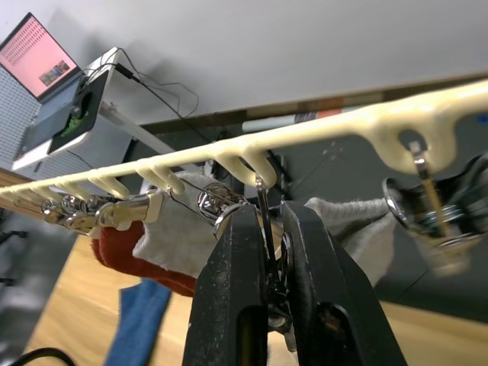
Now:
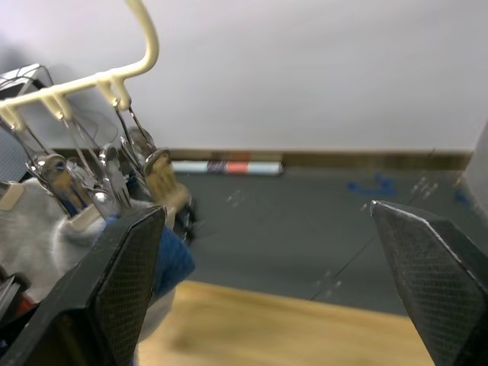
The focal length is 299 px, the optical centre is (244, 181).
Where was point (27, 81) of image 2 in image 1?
[110, 67]
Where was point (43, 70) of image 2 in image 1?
[121, 52]
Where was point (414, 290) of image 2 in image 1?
on the gripper
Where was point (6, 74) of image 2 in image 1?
[92, 64]
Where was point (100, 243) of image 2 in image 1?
on the gripper
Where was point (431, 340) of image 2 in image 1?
on the gripper
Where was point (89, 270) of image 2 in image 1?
on the gripper
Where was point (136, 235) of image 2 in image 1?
on the gripper
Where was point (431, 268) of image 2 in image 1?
on the gripper
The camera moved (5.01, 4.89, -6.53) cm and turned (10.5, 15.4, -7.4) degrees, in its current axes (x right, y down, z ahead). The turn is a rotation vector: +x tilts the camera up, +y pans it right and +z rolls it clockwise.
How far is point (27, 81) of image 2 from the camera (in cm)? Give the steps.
In image 1: (110, 67)
Lens distortion: small
Without the rotation = (110, 67) rotated by (-10.5, -15.4, 7.4) degrees = (26, 90)
Parallax in y = 90 - 81 = 9 px, too small to triangulate
Estimated depth ≈ 94.4 cm
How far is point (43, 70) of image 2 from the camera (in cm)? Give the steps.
In image 1: (121, 52)
Lens distortion: small
Without the rotation = (121, 52) rotated by (-10.5, -15.4, 7.4) degrees = (43, 78)
Parallax in y = 78 - 70 = 8 px, too small to triangulate
Estimated depth ≈ 99.8 cm
